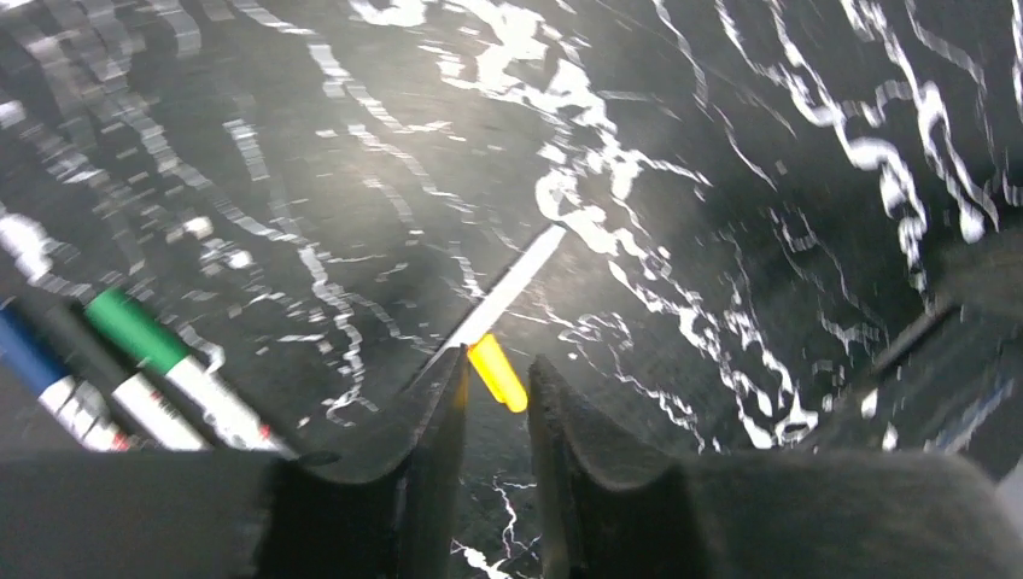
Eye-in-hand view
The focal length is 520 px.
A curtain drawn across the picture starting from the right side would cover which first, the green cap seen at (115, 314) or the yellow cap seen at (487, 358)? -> the yellow cap
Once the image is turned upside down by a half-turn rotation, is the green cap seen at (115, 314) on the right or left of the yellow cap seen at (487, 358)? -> right
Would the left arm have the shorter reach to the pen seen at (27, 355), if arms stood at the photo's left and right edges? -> yes
